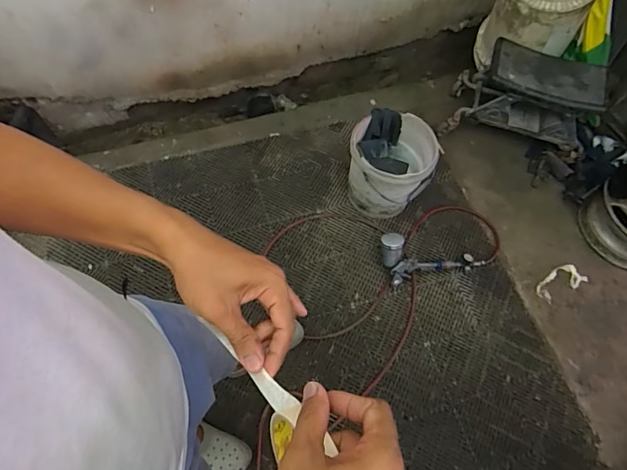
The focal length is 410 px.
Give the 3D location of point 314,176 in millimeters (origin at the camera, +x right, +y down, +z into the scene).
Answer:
(4, -242, 1700)

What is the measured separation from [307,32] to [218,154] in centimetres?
65.5

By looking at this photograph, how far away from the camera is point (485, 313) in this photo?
1.459m

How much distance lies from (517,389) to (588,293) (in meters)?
0.486

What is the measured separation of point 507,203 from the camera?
5.576 ft

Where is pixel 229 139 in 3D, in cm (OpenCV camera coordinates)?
(-36.4, -41.5, 179.2)

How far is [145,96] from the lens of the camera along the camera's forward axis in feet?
5.861

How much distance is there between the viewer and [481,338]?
56.00 inches

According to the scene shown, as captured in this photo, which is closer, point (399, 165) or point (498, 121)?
point (399, 165)

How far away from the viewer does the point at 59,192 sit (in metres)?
0.344

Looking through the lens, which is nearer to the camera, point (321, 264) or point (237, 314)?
point (237, 314)

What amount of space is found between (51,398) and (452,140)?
1845 mm

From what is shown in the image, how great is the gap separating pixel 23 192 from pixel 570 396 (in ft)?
5.198

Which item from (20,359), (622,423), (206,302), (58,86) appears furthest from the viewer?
(58,86)

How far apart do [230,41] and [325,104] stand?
0.492 m

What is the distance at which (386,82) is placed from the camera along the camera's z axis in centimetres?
217.1

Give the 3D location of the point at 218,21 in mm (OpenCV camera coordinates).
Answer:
(-376, -838, 1621)

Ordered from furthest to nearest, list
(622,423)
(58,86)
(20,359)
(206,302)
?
(58,86)
(622,423)
(206,302)
(20,359)

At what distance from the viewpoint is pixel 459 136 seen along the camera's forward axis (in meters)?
1.851

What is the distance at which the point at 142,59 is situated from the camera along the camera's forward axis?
162.8 cm

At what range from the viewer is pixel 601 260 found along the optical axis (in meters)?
1.596

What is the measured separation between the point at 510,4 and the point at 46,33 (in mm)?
1690

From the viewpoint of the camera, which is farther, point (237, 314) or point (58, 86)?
point (58, 86)
